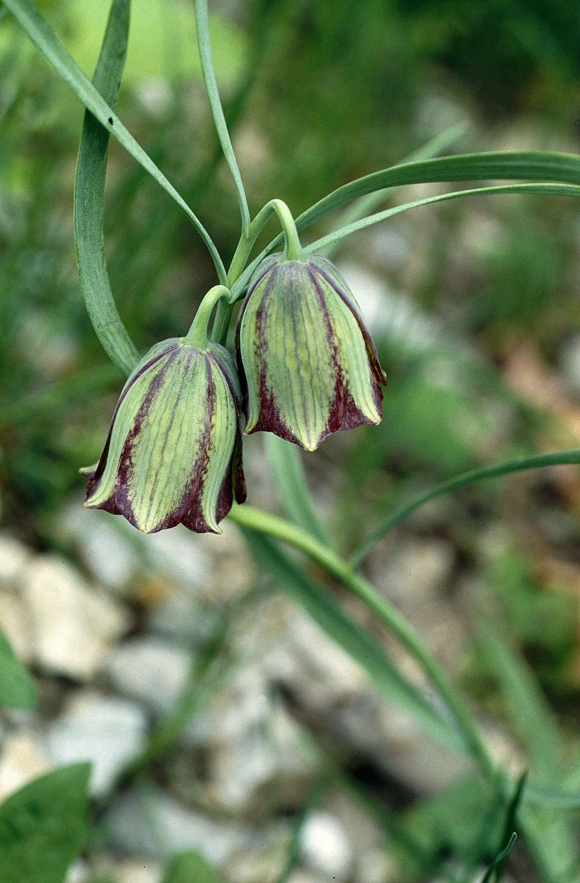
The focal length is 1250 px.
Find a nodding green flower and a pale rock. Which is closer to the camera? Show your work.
Nodding green flower: pixel (173, 441), depth ~ 19.3 cm
Pale rock: pixel (172, 828), depth ~ 31.9 cm
Comparison: 19.3 < 31.9
Closer: nodding green flower
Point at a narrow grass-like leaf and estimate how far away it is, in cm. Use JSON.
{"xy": [349, 638], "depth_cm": 25.7}
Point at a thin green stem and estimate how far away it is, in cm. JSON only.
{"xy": [383, 615], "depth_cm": 23.7}
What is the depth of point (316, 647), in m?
0.376
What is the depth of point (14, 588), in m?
0.337
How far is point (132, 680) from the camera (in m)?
0.339
